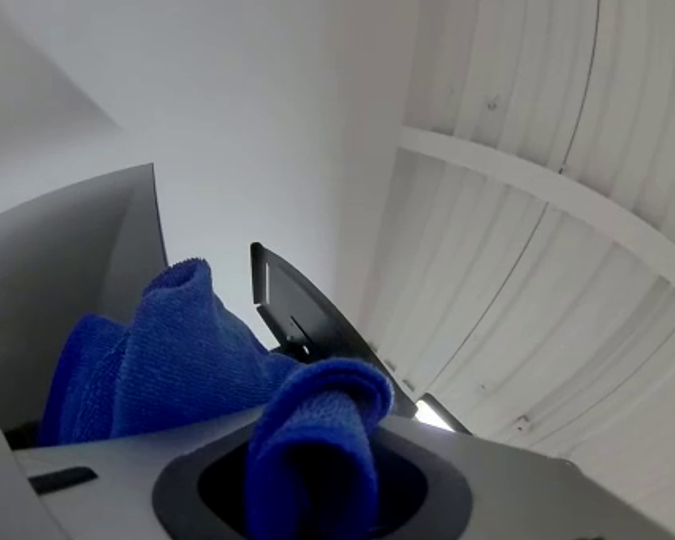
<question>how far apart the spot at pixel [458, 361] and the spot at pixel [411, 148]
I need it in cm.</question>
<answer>124.5 centimetres</answer>
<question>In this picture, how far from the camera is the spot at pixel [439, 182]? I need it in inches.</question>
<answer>45.7 inches</answer>
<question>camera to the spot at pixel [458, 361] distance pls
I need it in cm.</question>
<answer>133.7 centimetres</answer>
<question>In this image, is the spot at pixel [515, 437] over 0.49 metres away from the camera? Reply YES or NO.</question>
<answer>YES</answer>
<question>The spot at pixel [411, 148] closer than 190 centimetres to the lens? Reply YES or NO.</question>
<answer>YES</answer>
